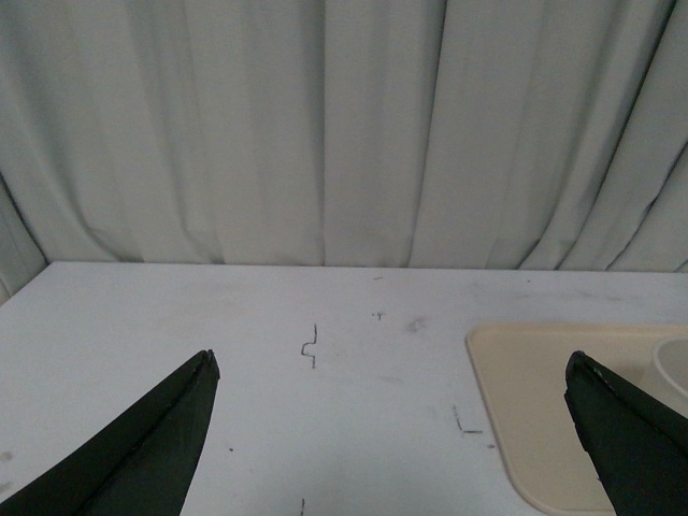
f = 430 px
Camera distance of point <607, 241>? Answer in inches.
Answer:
23 inches
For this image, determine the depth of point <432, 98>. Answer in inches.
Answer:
18 inches
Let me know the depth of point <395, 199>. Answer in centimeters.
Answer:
54 centimeters
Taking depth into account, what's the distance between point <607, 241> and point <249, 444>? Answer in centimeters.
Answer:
53 centimeters
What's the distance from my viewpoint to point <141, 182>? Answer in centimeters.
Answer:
53 centimeters
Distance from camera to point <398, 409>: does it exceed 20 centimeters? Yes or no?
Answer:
Yes
